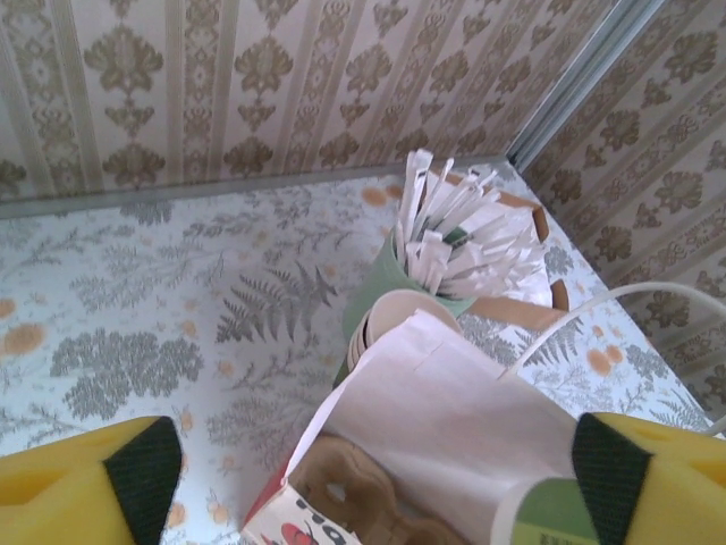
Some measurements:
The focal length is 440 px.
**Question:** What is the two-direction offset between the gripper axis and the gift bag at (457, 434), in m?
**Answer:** Right 0.061 m, then down 0.165 m

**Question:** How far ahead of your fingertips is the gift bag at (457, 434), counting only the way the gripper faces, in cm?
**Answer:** Approximately 16.0 cm

